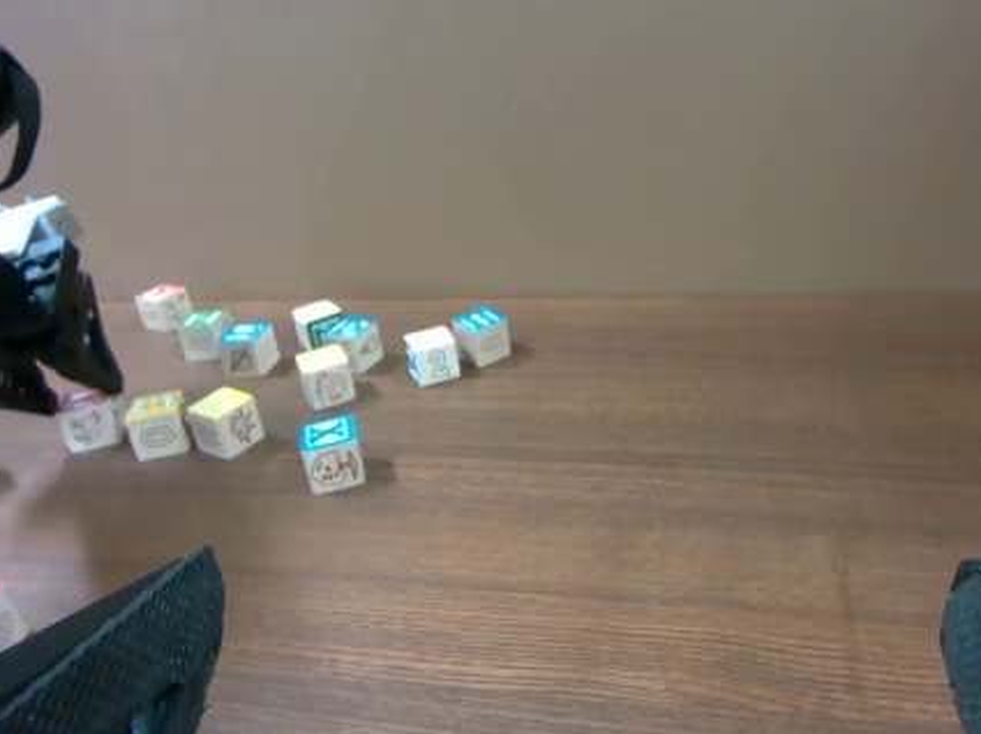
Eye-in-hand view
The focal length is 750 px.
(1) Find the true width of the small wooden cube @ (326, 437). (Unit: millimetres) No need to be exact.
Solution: 30 millimeters
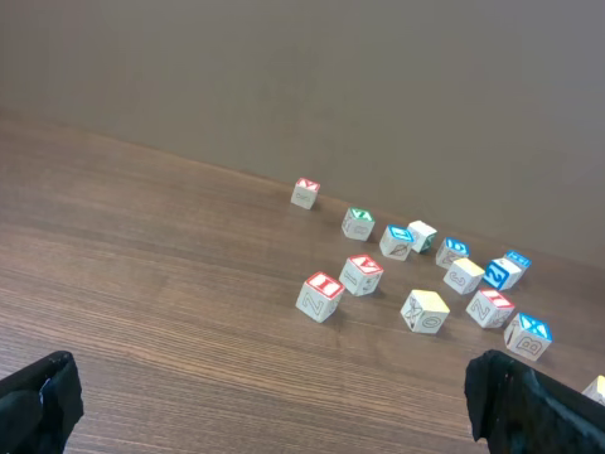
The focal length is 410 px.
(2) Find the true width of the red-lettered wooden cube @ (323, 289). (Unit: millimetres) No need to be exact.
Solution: 34 millimeters
